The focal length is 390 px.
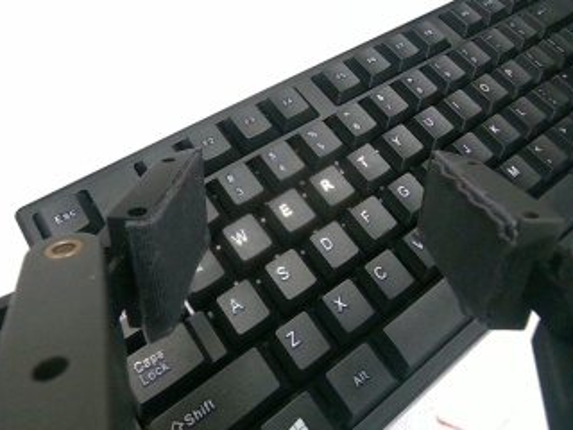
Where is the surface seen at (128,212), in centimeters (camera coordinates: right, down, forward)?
(-3.1, -0.1, 7.7)

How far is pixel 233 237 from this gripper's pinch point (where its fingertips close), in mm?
36

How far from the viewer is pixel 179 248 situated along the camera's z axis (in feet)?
0.292

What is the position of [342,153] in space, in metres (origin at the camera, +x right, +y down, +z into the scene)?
(0.023, -0.025, 0.156)

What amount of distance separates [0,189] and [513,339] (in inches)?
8.21

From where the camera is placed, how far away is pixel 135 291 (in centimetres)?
7.9

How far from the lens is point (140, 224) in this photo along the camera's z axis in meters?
0.074

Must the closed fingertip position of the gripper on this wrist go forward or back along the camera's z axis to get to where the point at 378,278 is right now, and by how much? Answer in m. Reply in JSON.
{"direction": "forward", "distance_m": 0.024}

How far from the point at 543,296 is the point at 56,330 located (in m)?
0.079

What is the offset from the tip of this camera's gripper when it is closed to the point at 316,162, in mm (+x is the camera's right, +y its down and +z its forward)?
(6, -16, 43)

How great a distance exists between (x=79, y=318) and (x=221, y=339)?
6.7 cm

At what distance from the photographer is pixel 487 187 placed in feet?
0.263

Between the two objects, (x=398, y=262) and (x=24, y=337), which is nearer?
(x=24, y=337)

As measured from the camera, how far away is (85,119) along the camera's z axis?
173 mm

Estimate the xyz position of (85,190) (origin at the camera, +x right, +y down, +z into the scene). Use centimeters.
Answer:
(-7.2, -0.9, 13.9)

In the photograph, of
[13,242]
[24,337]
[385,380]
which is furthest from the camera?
[13,242]

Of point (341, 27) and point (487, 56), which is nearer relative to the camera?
point (487, 56)

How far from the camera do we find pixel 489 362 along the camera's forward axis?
14.1 cm

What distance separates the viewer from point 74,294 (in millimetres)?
63

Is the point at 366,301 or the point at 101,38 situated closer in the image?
the point at 366,301

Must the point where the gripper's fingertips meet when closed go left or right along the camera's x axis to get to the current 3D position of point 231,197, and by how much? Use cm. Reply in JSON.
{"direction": "left", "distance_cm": 2.5}

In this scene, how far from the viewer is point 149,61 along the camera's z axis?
0.193m

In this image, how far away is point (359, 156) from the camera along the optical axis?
0.499 feet

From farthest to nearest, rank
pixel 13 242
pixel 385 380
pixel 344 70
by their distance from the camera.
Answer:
pixel 344 70 → pixel 13 242 → pixel 385 380

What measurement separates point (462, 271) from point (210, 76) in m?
0.156

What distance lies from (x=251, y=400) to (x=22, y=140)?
144 millimetres

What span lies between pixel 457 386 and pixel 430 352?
0.079ft
